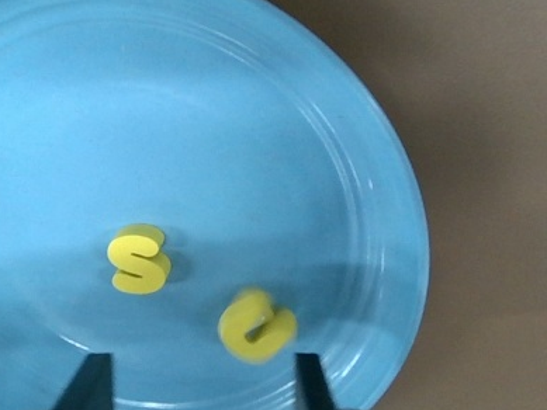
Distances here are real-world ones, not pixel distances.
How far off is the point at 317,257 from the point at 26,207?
10.1 cm

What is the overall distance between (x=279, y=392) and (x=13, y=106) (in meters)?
0.14

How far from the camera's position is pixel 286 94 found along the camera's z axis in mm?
159

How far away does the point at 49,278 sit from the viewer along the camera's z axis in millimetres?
195

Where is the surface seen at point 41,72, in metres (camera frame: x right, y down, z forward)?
(-0.072, -0.041, 0.161)

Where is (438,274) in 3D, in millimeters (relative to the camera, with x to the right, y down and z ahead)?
(58, 24, 198)

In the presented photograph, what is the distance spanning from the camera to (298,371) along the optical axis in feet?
0.49

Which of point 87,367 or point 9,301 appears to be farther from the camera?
point 9,301

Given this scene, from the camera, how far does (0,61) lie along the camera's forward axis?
0.16m

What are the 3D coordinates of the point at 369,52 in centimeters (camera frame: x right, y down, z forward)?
(2.9, -4.6, 16.5)

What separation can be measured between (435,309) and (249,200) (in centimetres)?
8.1

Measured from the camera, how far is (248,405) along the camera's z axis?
213 mm

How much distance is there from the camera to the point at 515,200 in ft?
0.61

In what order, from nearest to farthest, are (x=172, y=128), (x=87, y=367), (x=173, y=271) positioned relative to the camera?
(x=87, y=367), (x=172, y=128), (x=173, y=271)

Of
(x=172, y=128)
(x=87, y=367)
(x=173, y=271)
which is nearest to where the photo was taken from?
(x=87, y=367)

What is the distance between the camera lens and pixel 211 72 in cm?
15.9

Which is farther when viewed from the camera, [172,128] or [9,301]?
[9,301]

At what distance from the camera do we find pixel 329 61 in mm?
144

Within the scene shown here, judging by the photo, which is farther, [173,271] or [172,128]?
[173,271]

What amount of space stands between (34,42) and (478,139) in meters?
0.14

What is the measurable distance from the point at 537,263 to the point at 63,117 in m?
0.17

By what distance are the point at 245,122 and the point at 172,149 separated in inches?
1.00

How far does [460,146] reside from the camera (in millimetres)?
177
